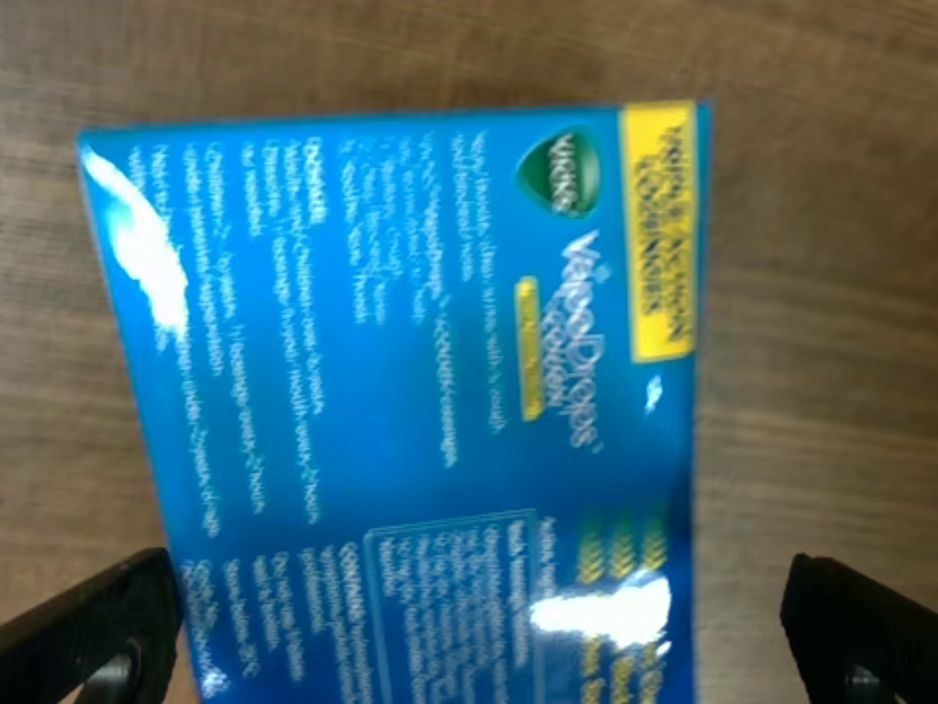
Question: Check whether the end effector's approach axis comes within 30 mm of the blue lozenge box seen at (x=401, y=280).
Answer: no

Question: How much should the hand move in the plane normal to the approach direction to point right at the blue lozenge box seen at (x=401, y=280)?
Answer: left 13 mm / up 45 mm

